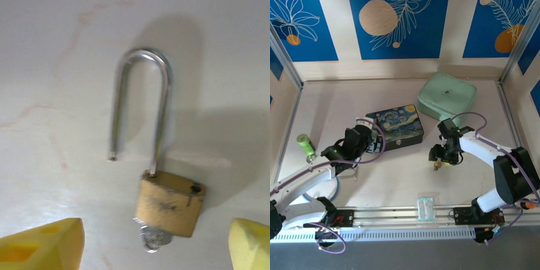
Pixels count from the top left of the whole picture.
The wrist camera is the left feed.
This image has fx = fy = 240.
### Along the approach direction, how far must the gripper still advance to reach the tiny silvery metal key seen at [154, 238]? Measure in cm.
approximately 2.3 cm

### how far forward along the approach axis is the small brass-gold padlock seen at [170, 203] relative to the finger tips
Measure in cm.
approximately 1.5 cm

